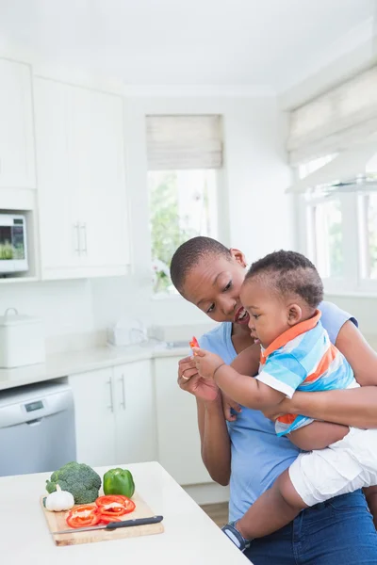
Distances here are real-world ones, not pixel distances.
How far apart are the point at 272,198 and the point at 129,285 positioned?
1211mm

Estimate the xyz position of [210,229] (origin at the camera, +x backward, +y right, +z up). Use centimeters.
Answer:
(-497, 16, 38)

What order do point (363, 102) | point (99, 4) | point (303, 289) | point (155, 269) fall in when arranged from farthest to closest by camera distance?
point (155, 269)
point (363, 102)
point (99, 4)
point (303, 289)

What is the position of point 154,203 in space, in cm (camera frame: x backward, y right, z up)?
(-486, -24, 55)

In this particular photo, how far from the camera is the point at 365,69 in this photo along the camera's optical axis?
3.93 m

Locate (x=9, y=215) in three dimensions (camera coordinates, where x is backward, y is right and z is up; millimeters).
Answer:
(-3633, -933, 352)

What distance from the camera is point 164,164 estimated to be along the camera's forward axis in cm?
476

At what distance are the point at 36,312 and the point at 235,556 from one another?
3.25 m

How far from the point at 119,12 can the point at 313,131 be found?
1.61 meters

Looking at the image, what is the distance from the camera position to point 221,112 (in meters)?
4.84

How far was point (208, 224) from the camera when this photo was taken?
497 cm

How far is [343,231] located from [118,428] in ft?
6.13

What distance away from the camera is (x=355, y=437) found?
1499mm

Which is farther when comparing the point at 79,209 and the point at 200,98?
the point at 200,98

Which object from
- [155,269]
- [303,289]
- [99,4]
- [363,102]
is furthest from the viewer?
[155,269]

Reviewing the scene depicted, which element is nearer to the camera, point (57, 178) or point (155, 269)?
point (57, 178)

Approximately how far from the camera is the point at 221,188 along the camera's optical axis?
494cm

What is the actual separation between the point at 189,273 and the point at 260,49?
111 inches

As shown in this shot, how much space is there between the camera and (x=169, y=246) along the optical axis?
4840 mm

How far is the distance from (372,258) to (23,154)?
7.00ft

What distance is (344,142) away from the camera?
13.6 ft

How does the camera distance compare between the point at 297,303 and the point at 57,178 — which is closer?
the point at 297,303

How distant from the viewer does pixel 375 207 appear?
4.16 m
